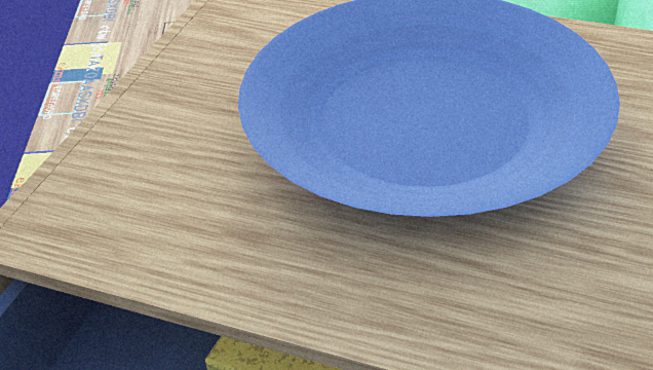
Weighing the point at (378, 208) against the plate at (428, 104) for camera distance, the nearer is the point at (378, 208).
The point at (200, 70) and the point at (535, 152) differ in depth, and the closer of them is the point at (535, 152).
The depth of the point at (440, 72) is 46.1 centimeters.
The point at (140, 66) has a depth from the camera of 48.9 centimeters.
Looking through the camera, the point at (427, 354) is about 32.7 centimeters away.
